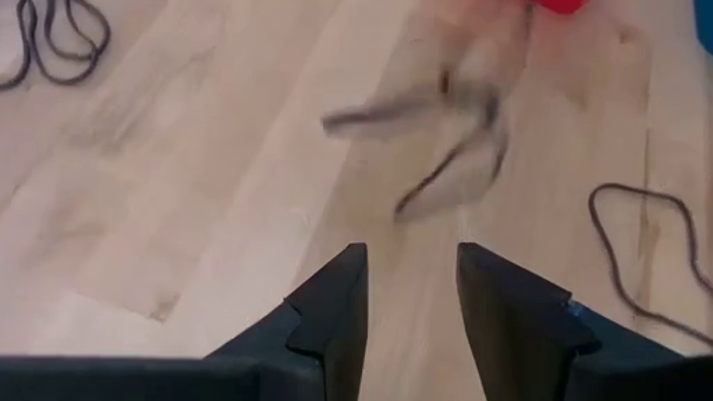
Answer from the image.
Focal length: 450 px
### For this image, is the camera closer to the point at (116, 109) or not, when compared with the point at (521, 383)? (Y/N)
N.

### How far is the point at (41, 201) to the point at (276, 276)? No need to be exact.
~0.12 m.

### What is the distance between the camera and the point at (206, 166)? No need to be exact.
~0.25 m.

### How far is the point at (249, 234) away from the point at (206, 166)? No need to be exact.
~0.05 m.

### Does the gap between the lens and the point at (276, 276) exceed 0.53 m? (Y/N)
N.

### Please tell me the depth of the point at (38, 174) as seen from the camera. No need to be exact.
~0.23 m.

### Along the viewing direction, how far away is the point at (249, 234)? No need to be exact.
~0.23 m.

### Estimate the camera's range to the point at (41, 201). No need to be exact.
~0.22 m.

